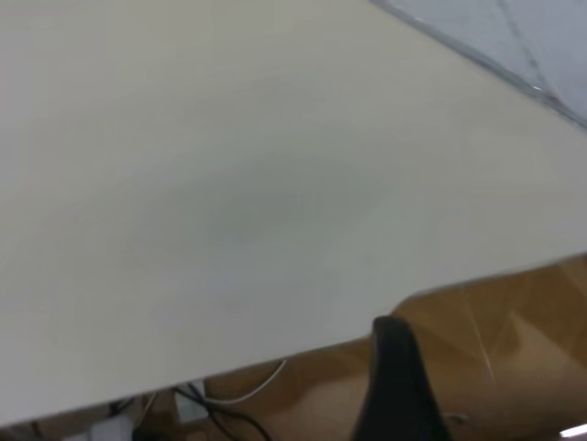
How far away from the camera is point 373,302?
44.8 centimetres

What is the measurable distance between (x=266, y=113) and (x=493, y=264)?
23.3 centimetres

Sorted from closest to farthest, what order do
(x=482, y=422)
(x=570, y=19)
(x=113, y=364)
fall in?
(x=113, y=364), (x=570, y=19), (x=482, y=422)

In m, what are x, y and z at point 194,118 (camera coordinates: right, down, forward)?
(-0.093, -0.096, 0.498)

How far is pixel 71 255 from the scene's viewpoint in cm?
45.5

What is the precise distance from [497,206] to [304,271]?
17.3 centimetres

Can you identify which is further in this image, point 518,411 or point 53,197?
point 518,411

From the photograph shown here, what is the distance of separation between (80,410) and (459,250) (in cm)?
32.2

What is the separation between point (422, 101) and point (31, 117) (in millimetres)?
344

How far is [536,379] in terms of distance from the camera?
112.5 centimetres

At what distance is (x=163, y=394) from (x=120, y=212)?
0.74 metres

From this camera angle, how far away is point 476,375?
1126 millimetres

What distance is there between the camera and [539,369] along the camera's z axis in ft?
3.71

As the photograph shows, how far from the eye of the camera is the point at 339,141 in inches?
19.42

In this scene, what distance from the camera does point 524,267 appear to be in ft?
1.51

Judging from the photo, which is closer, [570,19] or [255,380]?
[570,19]

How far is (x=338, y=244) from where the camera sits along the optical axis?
0.46 m

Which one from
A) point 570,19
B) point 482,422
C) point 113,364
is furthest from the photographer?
point 482,422

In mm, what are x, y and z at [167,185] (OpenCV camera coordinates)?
(-112, -36, 477)

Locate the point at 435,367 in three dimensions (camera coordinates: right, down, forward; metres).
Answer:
(0.271, 0.282, 1.130)

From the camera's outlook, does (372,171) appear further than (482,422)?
No

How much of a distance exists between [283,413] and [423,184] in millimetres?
760

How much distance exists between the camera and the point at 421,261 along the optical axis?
46.0cm
